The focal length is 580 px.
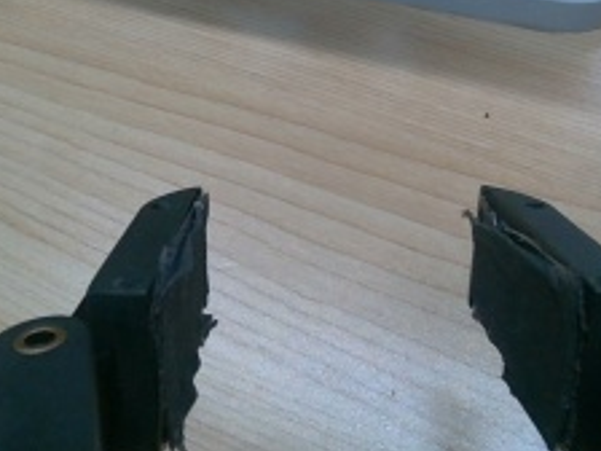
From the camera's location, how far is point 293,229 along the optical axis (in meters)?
0.176

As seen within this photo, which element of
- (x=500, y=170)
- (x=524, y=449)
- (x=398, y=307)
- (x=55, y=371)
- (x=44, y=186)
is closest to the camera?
(x=55, y=371)

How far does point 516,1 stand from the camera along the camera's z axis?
0.206 metres

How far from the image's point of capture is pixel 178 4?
9.89 inches

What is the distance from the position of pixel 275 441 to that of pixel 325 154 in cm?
9.1

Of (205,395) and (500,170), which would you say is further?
(500,170)

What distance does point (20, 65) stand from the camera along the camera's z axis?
0.796 feet

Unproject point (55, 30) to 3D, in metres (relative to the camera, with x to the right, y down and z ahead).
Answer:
(-0.110, -0.087, 0.254)

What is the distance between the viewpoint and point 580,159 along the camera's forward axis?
175 mm

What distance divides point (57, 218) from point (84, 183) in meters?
0.015

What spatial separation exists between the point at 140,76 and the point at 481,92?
0.423 feet

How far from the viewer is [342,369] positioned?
15.0 cm

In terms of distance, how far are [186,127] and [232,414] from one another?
4.12 inches

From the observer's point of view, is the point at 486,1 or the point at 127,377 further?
the point at 486,1

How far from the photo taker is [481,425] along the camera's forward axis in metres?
0.137

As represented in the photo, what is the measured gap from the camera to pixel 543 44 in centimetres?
20.5

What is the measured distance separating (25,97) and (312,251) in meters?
0.141

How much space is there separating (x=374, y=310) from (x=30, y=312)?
10.1 cm

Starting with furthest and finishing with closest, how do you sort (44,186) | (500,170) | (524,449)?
1. (44,186)
2. (500,170)
3. (524,449)

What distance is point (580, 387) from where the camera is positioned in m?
0.075

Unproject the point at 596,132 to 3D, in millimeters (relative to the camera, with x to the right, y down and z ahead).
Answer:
(92, -29, 180)

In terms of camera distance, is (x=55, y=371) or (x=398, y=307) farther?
(x=398, y=307)

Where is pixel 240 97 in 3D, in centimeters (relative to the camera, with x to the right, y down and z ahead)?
(-2.2, -4.7, 21.1)
